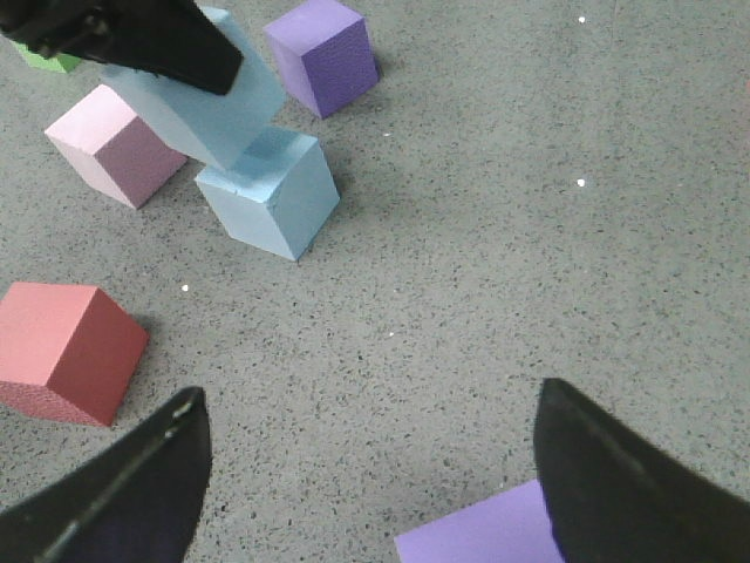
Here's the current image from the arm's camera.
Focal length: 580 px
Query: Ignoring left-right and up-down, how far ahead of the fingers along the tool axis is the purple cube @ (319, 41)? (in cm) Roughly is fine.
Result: 36
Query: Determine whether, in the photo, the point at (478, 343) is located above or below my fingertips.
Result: above
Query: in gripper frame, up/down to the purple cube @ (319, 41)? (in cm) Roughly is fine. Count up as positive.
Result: +8
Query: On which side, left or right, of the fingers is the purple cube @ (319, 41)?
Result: left
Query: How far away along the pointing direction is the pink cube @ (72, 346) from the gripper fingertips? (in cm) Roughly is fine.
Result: 18
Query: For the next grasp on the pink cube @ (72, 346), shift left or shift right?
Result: left
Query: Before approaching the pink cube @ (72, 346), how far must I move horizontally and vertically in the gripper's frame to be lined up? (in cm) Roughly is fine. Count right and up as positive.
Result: -17, -8
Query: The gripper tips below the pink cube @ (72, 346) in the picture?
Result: yes
